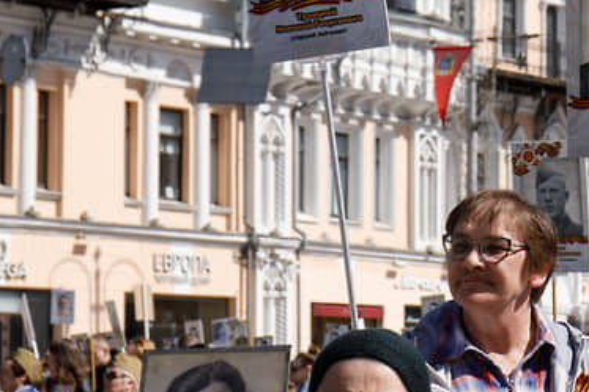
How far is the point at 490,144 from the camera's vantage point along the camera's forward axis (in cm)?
5244

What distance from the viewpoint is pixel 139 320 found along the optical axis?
38991 millimetres

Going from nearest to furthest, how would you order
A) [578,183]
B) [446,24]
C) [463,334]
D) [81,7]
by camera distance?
[463,334]
[578,183]
[81,7]
[446,24]

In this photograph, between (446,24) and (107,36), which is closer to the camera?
(107,36)

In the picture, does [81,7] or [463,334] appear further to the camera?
[81,7]

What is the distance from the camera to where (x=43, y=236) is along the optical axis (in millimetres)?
40803

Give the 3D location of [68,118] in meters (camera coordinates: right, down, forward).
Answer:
(-4.22, -1.44, 41.56)

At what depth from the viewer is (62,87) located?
137 ft

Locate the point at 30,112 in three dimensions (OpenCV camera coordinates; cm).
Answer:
(-483, -153, 4078)

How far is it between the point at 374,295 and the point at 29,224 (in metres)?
10.5

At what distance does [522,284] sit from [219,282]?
3918 centimetres

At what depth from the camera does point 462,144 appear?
51510mm

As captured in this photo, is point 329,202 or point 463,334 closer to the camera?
point 463,334

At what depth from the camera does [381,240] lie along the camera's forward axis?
49.2 m

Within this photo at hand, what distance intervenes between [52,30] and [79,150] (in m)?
2.32

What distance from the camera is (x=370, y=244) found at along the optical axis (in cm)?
4866

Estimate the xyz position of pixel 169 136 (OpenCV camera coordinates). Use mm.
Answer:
(-2488, -1190, 44127)

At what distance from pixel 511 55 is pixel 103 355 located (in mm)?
35114

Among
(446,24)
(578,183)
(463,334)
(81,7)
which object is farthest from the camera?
(446,24)

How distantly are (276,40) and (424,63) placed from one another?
4118cm

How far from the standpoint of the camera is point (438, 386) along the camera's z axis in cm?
515

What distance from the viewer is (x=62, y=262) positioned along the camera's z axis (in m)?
41.0

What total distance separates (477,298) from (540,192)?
14.0 meters
